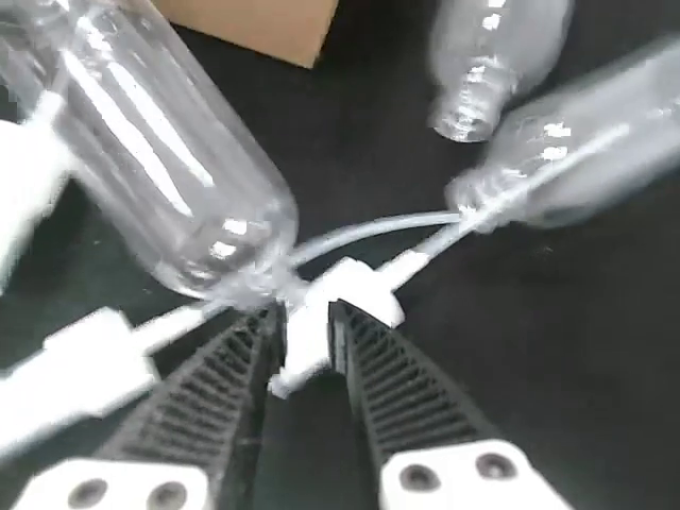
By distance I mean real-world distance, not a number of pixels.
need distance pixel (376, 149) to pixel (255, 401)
9.8 cm
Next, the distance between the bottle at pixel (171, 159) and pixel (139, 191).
1.2 cm
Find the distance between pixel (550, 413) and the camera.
16.2 cm
